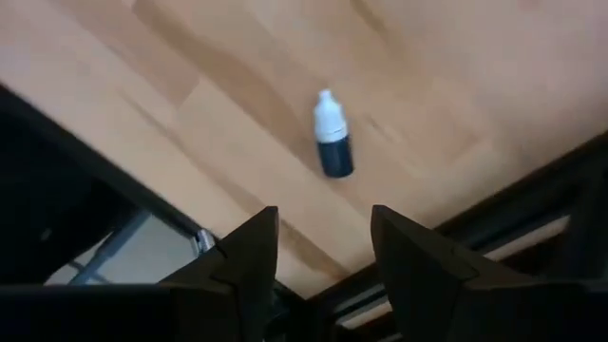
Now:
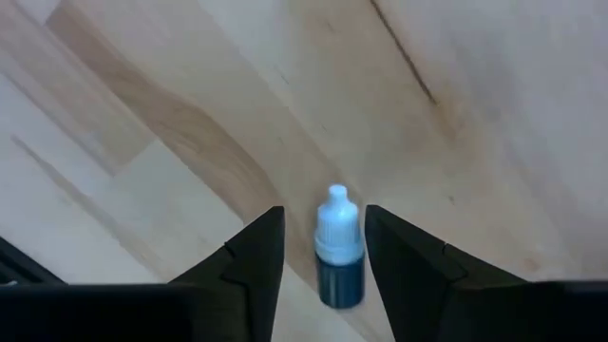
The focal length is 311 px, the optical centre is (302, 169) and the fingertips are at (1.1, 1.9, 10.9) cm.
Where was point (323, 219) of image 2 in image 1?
[317, 115]
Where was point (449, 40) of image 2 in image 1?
out of view
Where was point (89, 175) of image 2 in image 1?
[164, 110]
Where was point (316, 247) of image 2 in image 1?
[312, 134]
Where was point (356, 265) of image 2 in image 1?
[344, 141]
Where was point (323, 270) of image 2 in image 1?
[323, 148]
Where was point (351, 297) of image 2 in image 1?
[345, 167]
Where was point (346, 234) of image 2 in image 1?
[334, 121]
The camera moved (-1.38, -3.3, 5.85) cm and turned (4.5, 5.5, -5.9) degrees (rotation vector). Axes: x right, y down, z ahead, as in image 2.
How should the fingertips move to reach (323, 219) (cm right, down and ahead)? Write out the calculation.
Match in image 1: (317, 115)
Lens distortion: small
Without the rotation = (317, 115) rotated by (-4.5, -5.5, 5.9) degrees = (291, 140)
Disparity in y = 140 - 219 = -79 px
Pixels from centre = 140 - 169 = -29 px
Depth = (focal length * move down - pixels from centre * move ahead) / disparity = (311 * (-3.3) - (-29) * 5.85) / (-79) = (-1026.3 - (-169.65)) / (-79) = -856.65 / (-79) = 10.8 cm
Right of the camera = (x - centre x) * depth / focal length = (323 - 302) * 10.8 / 311 = 0.7 cm
Down from the camera = (y - centre y) * depth / focal length = (219 - 169) * 10.8 / 311 = 1.7 cm
From the fingertips = (right, down, depth) - fingertips = (0.7, 1.7, 10.8) - (1.1, 1.9, 10.9) = (-0.4, -0.2, -0.1) cm
If I closed now, would that point be between the fingertips? yes
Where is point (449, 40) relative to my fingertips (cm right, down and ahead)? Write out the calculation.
Match in image 1: out of view, so can't triangulate
Depth by eye ≈ 9.0 cm
Right of the camera = (x - centre x) * depth / focal length = (449 - 302) * 9.0 / 311 = 4.3 cm
Down from the camera = (y - centre y) * depth / focal length = (40 - 169) * 9.0 / 311 = -3.7 cm
From the fingertips = (right, down, depth) - fingertips = (4.3, -3.7, 9.0) - (1.1, 1.9, 10.9) = (3.2, -5.6, -1.9) cm
If I closed now, would that point be between the fingertips? no
